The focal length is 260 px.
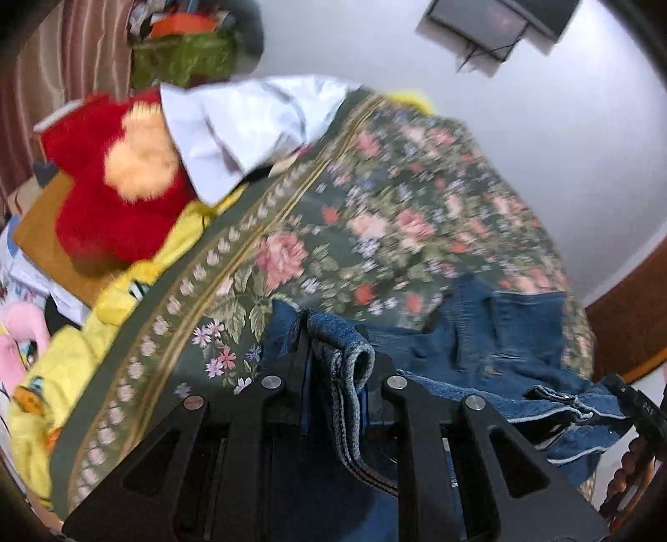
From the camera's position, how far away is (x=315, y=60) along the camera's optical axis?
0.984 meters

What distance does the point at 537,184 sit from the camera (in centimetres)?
108.9

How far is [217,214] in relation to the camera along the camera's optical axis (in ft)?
0.860

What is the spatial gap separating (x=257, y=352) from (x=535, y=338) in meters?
0.309

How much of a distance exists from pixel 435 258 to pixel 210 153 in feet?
1.052

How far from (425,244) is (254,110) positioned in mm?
326

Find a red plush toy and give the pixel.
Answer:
[112,183]

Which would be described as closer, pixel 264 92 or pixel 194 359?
pixel 194 359

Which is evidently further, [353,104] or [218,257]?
[353,104]

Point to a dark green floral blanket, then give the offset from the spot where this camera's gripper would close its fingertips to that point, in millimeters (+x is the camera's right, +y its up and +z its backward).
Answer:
(375, 200), offset (57, 130, -216)

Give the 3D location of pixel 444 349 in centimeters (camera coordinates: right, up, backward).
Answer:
(10.6, -7.8, -22.3)

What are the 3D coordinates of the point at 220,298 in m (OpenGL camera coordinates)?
(-0.085, -0.022, -0.178)

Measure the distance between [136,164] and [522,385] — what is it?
514mm

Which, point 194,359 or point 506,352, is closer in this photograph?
point 194,359

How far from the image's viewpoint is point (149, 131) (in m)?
0.222

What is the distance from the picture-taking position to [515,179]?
1.138 metres

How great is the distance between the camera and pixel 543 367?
22.4 cm

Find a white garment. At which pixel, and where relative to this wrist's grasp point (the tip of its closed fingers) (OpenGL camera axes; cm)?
(249, 124), offset (-12.4, 24.7, -19.0)

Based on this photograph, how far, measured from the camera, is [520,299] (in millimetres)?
246

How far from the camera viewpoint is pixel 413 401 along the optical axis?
2.61 inches
